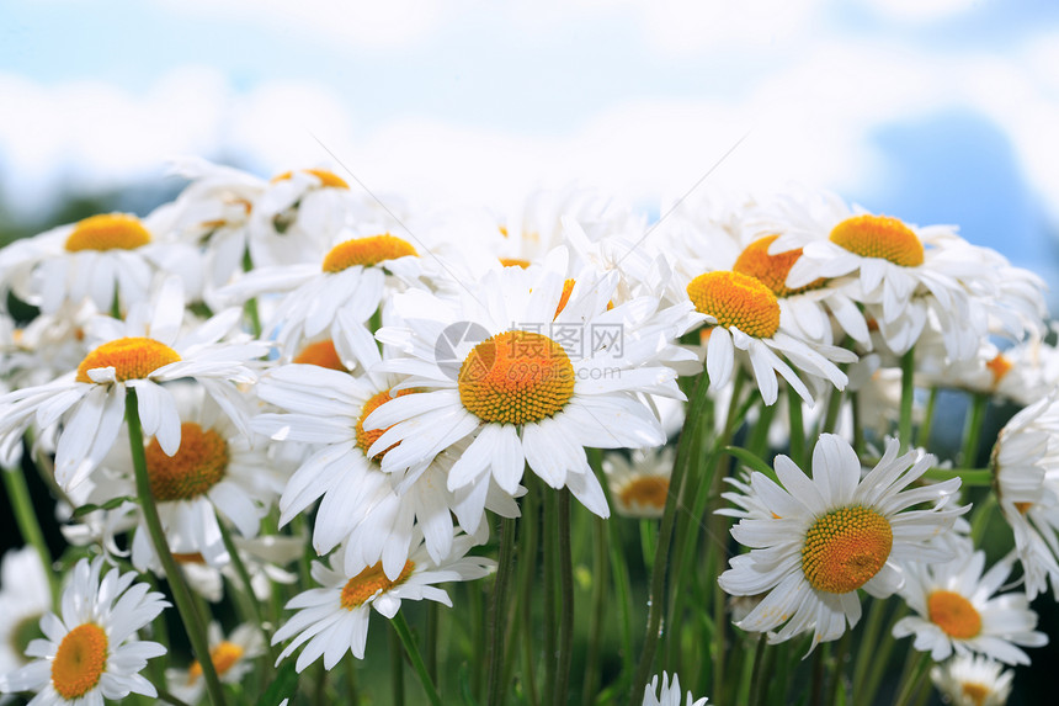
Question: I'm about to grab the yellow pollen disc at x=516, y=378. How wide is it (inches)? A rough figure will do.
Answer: 1 inch

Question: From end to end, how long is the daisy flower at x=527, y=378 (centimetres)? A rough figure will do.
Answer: 7 centimetres

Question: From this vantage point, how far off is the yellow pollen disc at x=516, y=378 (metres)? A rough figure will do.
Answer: 0.24 metres

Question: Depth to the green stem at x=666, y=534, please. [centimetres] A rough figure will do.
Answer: 27 centimetres

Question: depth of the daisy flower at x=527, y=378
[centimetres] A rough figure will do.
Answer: 24 centimetres

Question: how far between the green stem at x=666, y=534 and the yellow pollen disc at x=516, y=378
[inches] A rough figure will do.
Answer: 2 inches

